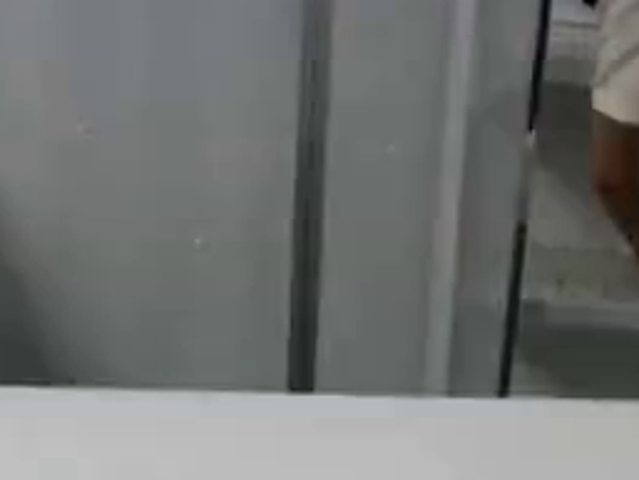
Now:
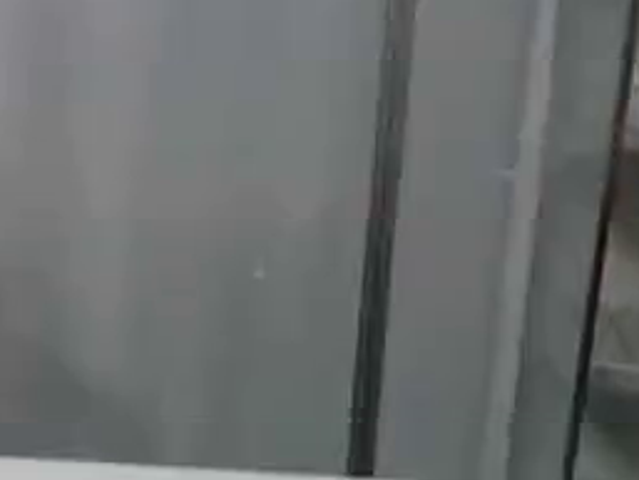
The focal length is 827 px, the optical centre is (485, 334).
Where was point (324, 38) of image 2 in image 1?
out of view
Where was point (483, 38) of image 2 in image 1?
out of view
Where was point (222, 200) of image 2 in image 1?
[143, 152]
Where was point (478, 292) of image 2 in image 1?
[411, 239]
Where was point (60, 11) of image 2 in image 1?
out of view
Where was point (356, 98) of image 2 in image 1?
[278, 44]
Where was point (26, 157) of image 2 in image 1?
out of view
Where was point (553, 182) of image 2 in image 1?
[479, 122]
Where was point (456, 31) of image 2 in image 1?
out of view
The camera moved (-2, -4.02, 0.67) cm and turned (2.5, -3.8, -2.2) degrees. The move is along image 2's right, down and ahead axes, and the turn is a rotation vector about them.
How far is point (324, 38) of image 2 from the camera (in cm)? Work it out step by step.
In image 1: out of view, so can't triangulate
Depth by eye ≈ 171.4 cm
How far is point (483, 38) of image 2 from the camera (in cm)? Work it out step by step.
In image 1: out of view, so can't triangulate
Depth by eye ≈ 174.2 cm
